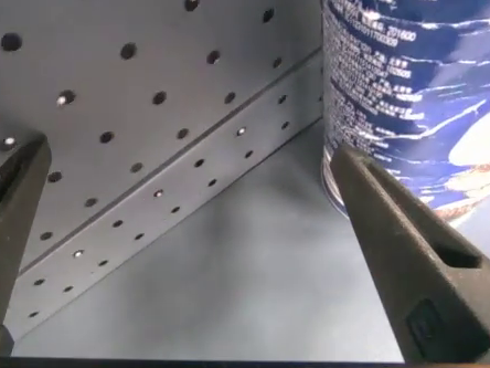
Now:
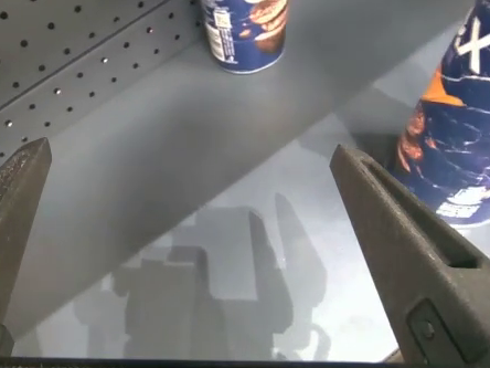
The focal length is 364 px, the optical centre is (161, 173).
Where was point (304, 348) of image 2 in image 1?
out of view
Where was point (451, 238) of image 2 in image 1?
on the gripper
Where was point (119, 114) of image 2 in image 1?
[187, 270]
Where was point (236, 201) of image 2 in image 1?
out of view
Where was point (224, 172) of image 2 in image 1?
out of view
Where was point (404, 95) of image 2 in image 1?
out of view
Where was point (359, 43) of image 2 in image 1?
out of view
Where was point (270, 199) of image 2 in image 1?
out of view
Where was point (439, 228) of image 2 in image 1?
on the gripper
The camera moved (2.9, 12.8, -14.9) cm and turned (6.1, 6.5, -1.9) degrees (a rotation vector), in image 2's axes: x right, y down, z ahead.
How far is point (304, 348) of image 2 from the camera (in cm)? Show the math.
Match in image 1: out of view, so can't triangulate
Depth ≈ 21.1 cm
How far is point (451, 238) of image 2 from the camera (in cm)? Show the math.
Match in image 1: it moves with the camera, so can't triangulate
Depth ≈ 8.5 cm
